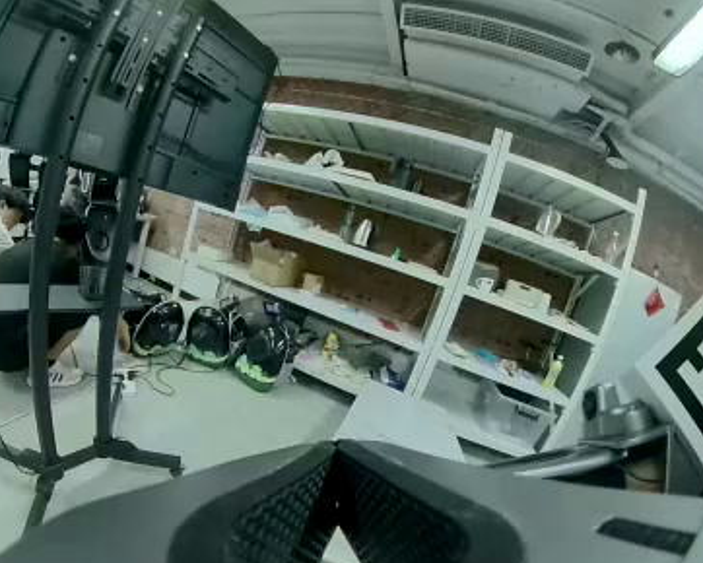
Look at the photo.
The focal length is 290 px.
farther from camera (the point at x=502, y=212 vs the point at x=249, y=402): The point at x=502, y=212
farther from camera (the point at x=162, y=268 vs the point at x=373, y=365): The point at x=162, y=268
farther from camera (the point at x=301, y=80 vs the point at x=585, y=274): The point at x=301, y=80
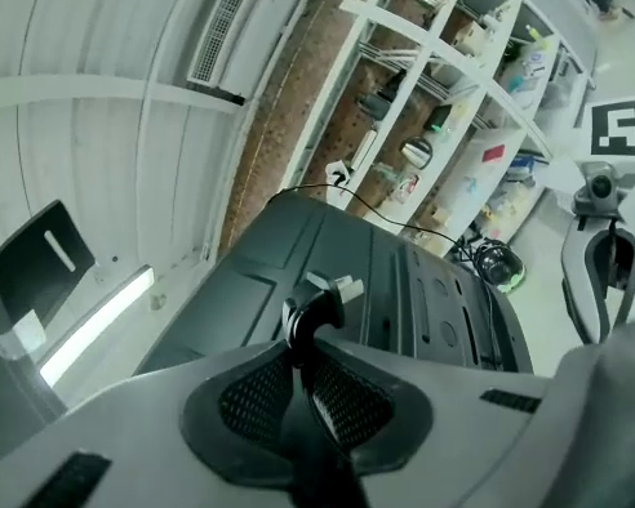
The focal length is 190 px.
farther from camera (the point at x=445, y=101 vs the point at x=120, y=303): The point at x=445, y=101
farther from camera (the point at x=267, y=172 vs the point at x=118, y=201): The point at x=267, y=172
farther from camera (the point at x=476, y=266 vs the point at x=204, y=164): The point at x=204, y=164
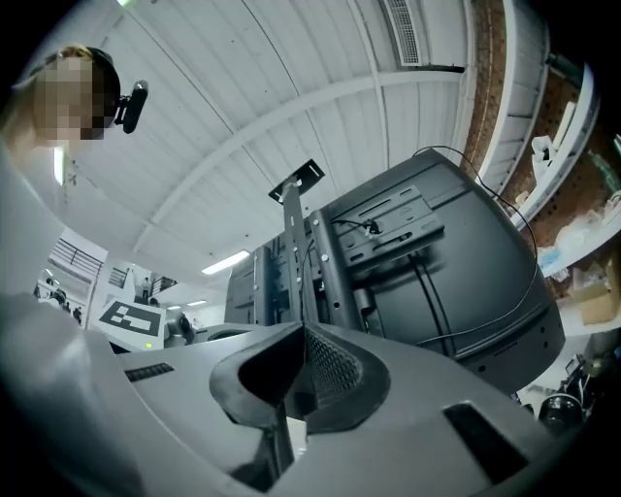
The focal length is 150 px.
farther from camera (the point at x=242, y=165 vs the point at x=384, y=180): The point at x=242, y=165
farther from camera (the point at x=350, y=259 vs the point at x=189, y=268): The point at x=189, y=268
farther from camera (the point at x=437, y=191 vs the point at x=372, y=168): The point at x=372, y=168
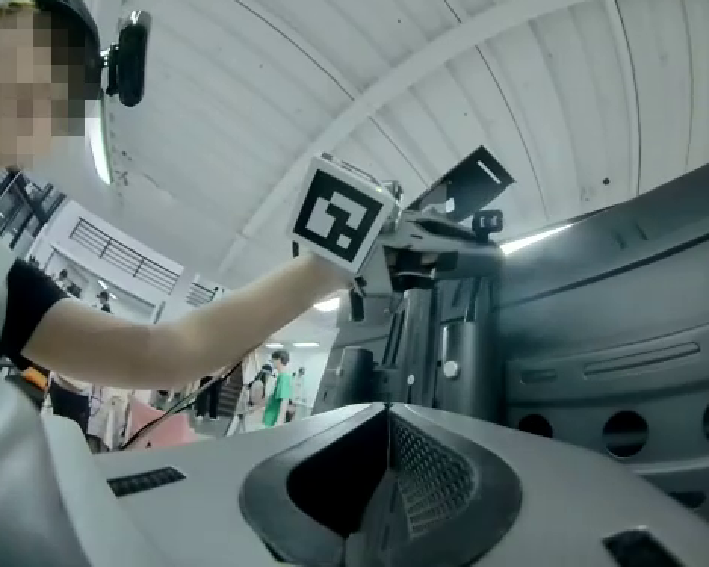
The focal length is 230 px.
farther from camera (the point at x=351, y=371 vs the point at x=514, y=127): The point at x=514, y=127
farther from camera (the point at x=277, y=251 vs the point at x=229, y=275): The point at x=229, y=275
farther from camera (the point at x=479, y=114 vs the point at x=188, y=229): The point at x=188, y=229
